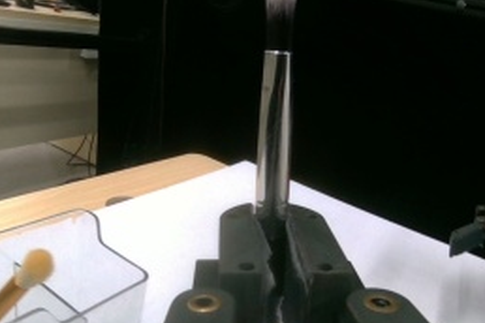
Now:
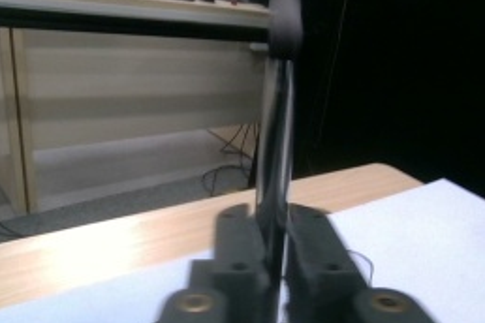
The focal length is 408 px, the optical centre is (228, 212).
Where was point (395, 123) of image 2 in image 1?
[226, 120]
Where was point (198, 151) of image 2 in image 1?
[41, 166]
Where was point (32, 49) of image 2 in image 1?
out of view
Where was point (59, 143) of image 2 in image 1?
out of view
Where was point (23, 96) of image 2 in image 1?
out of view
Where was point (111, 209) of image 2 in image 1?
out of view
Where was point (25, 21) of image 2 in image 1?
out of view
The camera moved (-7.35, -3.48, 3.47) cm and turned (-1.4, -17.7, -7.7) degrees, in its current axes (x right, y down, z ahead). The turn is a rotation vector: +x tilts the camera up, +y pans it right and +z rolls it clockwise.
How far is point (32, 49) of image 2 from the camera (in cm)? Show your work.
Match in image 1: out of view, so can't triangulate
Estimated depth ~ 118.9 cm
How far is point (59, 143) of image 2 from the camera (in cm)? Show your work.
Match in image 1: out of view, so can't triangulate
Estimated depth ~ 139.8 cm
